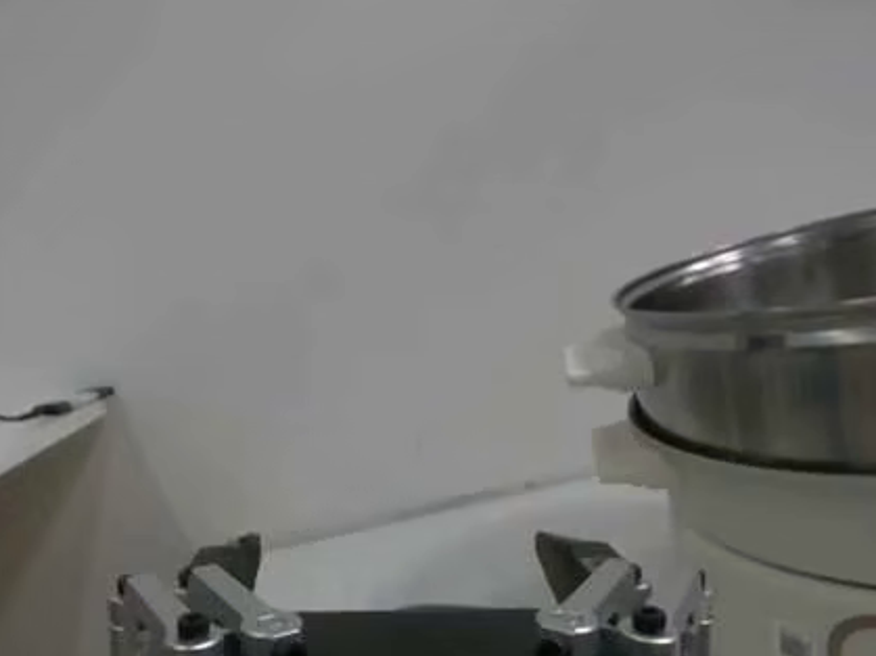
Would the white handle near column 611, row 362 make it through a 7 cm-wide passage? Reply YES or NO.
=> YES
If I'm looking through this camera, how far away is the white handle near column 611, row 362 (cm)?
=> 37.9
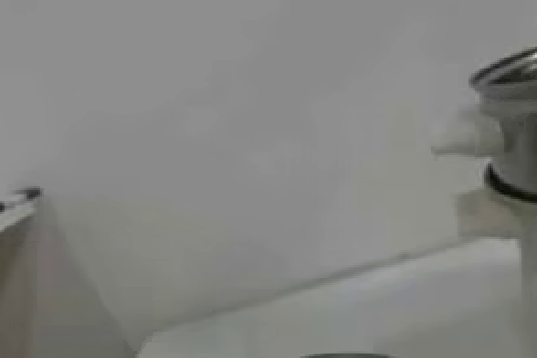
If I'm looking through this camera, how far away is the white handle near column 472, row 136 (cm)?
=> 38.6
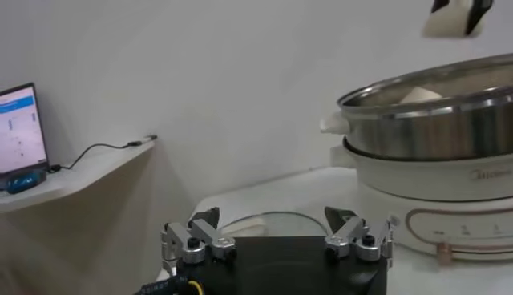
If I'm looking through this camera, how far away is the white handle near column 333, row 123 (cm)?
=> 41.7
